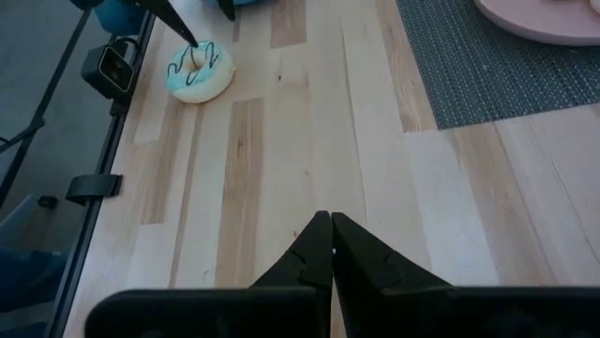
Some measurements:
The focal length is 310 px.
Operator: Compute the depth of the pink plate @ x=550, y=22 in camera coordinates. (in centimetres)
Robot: ~29.6cm
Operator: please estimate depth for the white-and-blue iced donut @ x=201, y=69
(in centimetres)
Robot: ~34.4cm
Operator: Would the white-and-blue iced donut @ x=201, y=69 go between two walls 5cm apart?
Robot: no
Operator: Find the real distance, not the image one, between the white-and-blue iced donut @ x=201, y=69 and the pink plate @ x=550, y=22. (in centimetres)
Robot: ~36.3cm
